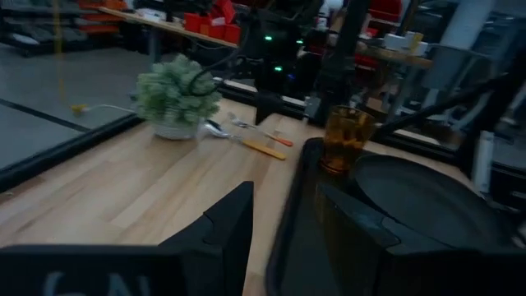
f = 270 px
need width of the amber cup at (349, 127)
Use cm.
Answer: Roughly 7.1 centimeters
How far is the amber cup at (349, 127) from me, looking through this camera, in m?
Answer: Roughly 0.467 meters
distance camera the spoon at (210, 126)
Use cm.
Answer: Roughly 55.1 centimeters
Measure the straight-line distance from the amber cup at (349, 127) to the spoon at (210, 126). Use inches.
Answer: Roughly 10.8 inches
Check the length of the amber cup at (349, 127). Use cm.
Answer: Roughly 12.8 centimeters
